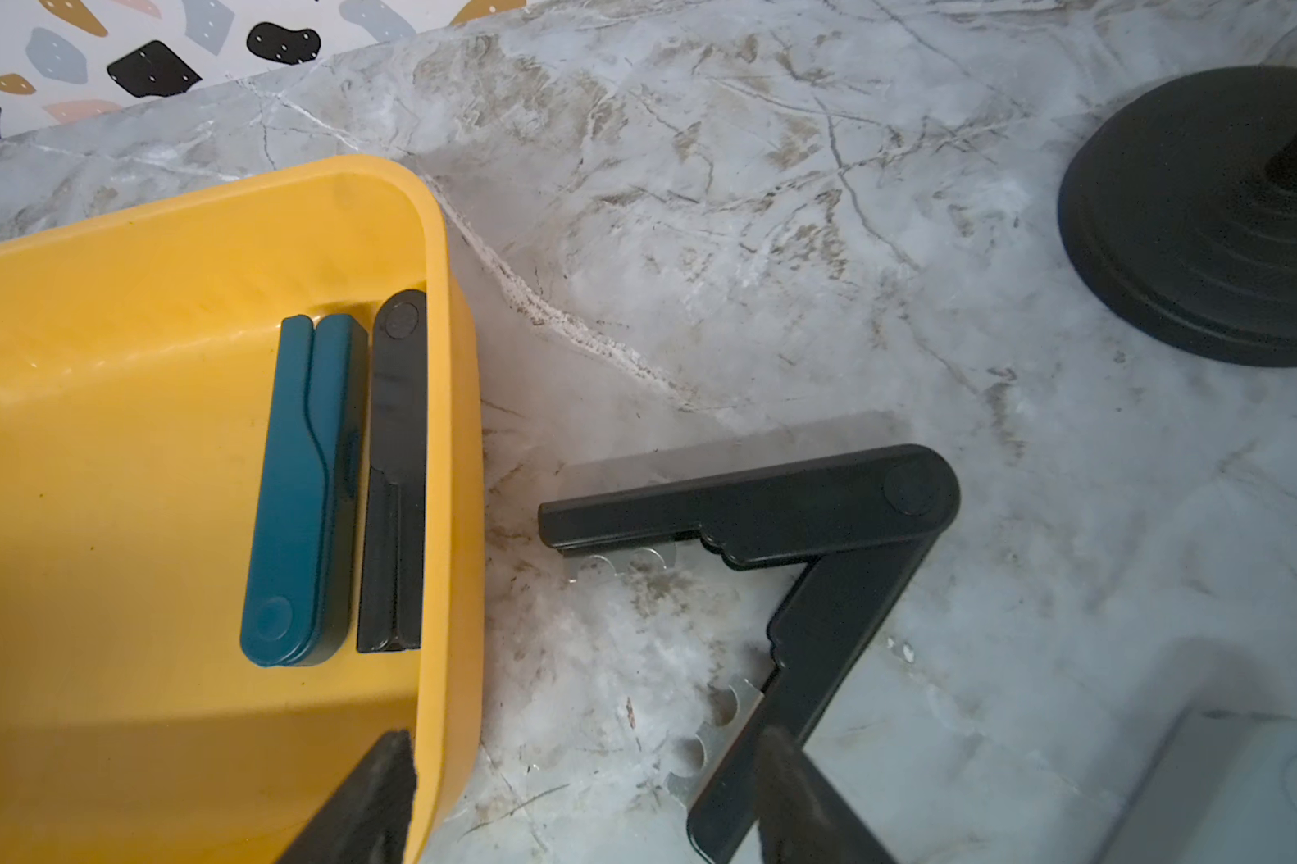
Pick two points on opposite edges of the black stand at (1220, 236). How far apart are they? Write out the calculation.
Physical size ≈ 11.0 cm
Endpoints: (1220, 70), (1220, 360)
Size in pixels = 360 - 70 = 290 px
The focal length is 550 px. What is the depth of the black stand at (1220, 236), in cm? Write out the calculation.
Distance from the camera = focal length * physical size / size in pixels = 550 * 11.0 / 290 = 20.9 cm
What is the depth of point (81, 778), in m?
0.233
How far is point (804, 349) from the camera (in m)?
0.230
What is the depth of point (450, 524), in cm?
16.1
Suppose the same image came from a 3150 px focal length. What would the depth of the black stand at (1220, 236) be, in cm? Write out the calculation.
Distance from the camera = focal length * physical size / size in pixels = 3150 * 11.0 / 290 = 119.5 cm
